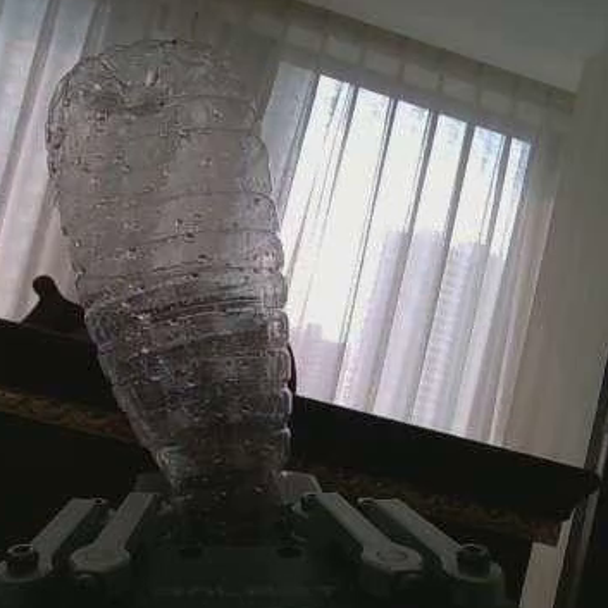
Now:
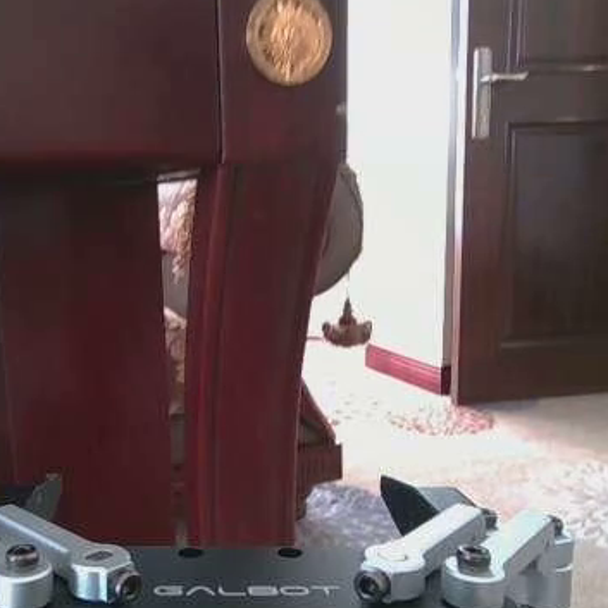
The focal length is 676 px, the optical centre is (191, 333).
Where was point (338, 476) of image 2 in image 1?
out of view
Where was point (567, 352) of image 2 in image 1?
out of view
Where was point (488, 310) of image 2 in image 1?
out of view
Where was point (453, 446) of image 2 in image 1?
out of view
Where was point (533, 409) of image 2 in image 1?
out of view
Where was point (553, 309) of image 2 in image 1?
out of view
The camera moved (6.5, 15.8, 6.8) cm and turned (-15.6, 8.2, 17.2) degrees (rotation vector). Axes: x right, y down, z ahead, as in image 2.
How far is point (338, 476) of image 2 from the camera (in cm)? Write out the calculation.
Match in image 1: out of view, so can't triangulate
Depth by eye ≈ 124.9 cm
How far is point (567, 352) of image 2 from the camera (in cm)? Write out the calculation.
Match in image 1: out of view, so can't triangulate
Depth by eye ≈ 196.4 cm
